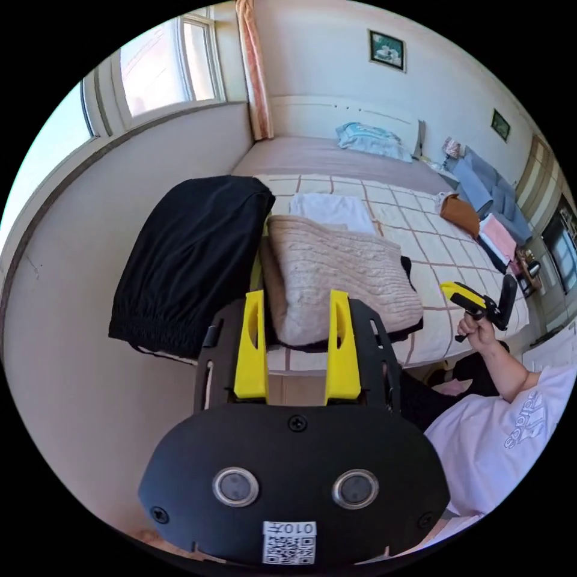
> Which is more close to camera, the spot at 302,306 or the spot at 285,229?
The nearer one is the spot at 302,306.
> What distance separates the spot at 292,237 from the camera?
Depth: 13.5 inches.
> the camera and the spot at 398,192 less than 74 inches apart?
yep
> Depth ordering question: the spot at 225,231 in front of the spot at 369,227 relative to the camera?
yep
